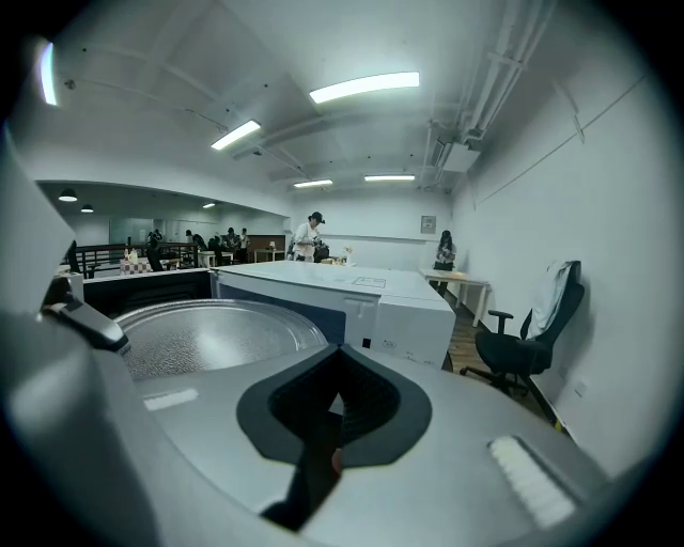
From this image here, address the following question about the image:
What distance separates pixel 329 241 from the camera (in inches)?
215.07

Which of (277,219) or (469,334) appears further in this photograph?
(277,219)

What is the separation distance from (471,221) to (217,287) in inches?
158.94

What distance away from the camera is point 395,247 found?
189.79 inches

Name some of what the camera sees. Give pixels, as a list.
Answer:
- plate [208,331]

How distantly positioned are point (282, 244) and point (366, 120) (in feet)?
15.960

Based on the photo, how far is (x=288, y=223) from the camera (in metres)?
5.823

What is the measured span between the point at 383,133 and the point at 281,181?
12.143 feet

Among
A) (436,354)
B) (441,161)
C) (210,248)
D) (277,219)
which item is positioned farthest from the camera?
(277,219)

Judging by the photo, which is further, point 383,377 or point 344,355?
point 344,355

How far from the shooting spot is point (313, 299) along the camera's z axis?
0.713 feet

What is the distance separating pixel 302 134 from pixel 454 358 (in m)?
4.541

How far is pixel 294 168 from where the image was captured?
162.02 inches

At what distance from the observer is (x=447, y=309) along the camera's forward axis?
0.466 ft

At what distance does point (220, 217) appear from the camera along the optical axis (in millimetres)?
4810

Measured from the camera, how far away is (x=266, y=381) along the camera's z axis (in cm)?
6.1

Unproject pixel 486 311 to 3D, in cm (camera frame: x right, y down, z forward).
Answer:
(226.7, 69.3, 200.5)

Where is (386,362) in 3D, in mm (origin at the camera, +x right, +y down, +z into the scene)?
(25, 54, 82)
